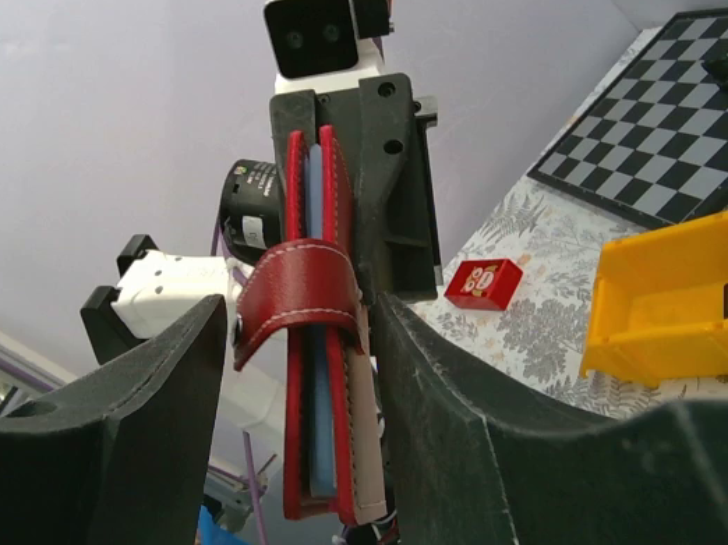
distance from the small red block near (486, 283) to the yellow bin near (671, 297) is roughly 24 cm
